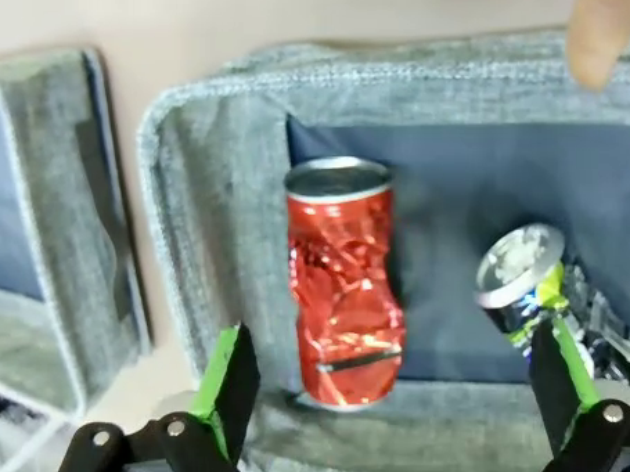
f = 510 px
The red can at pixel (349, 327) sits 0.246m from the camera.
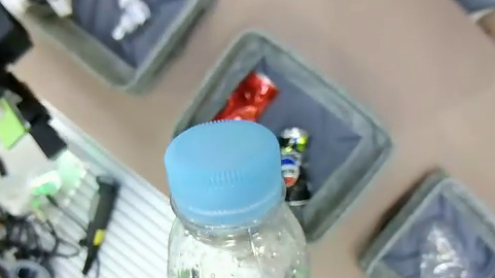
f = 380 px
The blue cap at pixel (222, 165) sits 0.090m from the camera.
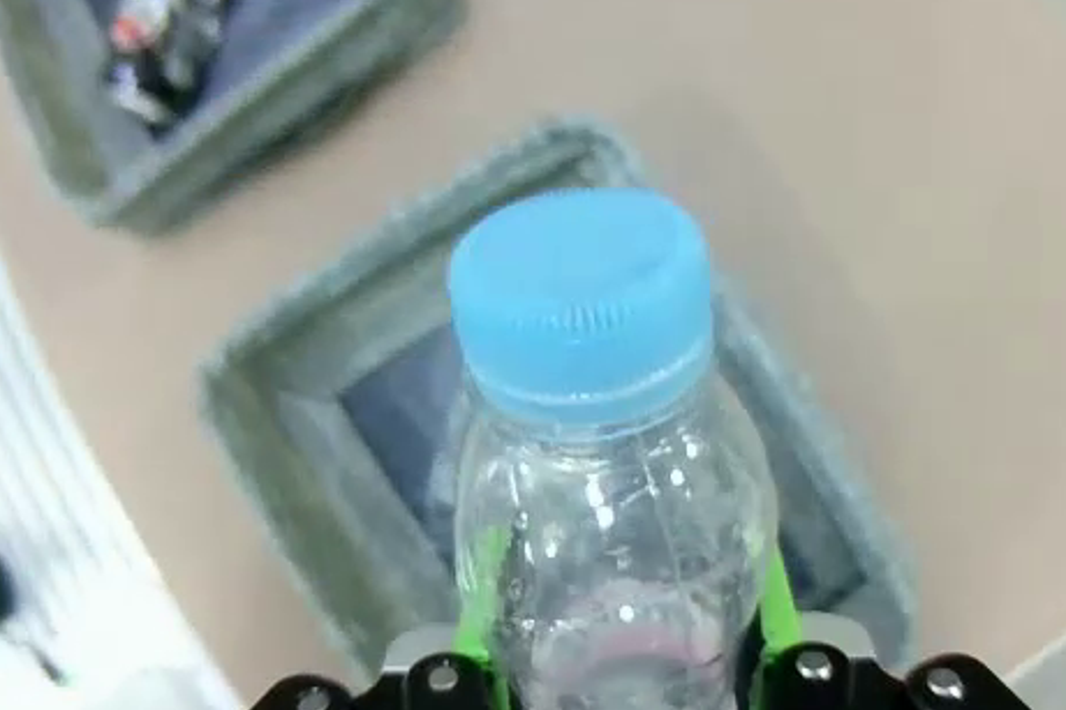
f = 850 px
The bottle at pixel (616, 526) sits 0.102m from the camera.
